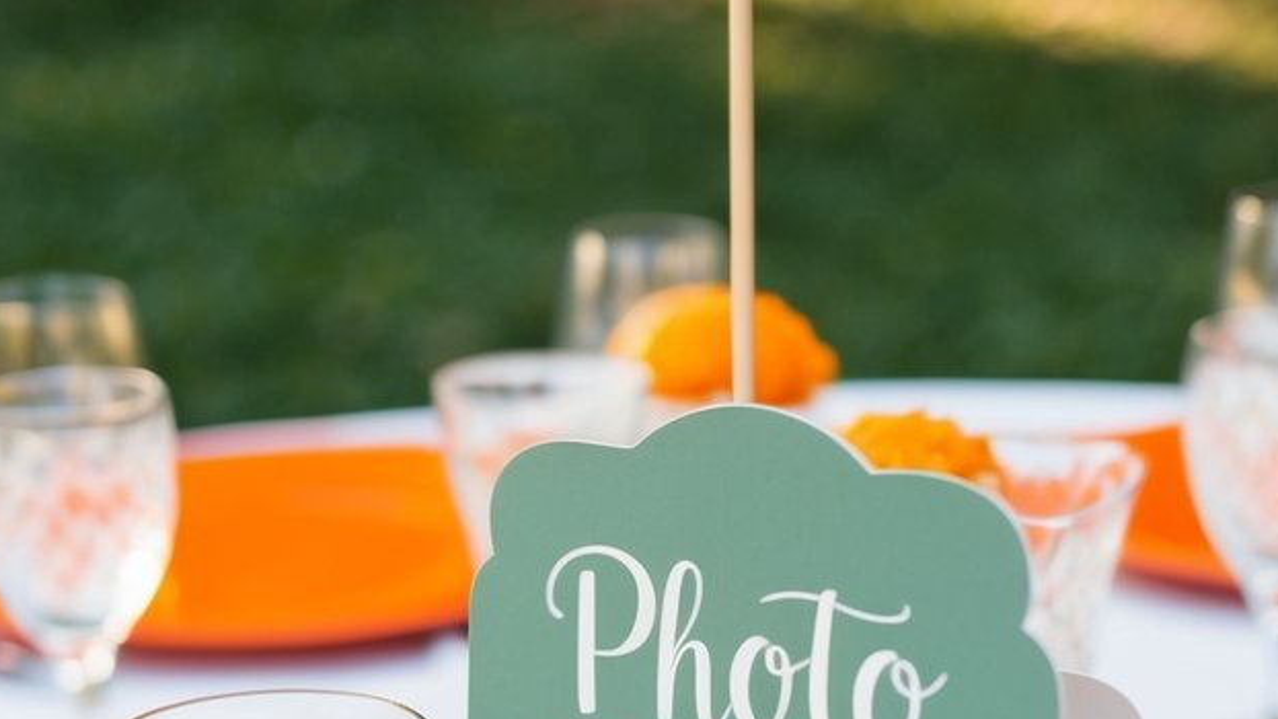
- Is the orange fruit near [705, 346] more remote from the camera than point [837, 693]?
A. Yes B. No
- A
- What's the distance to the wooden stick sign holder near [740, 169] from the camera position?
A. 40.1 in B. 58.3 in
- A
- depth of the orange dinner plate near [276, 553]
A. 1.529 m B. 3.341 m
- A
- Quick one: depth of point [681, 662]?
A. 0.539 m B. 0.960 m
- B
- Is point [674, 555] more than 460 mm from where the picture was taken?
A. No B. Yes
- B
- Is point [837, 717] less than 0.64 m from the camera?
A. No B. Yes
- A
